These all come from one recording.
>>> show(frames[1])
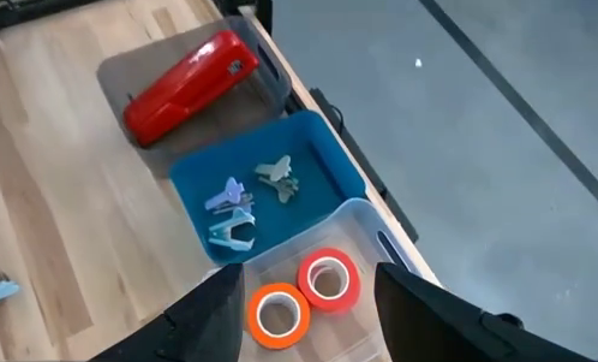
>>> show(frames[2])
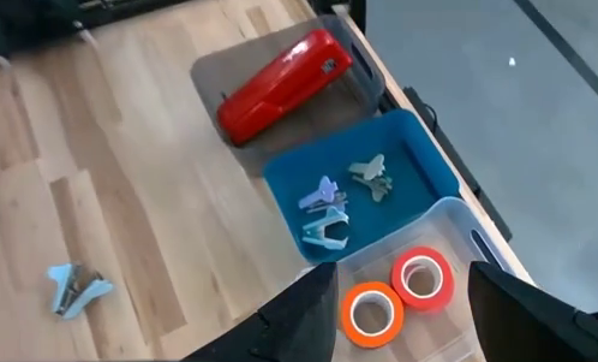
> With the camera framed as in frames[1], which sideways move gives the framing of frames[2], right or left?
left
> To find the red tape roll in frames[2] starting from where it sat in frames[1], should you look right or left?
right
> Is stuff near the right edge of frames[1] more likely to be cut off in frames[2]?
yes
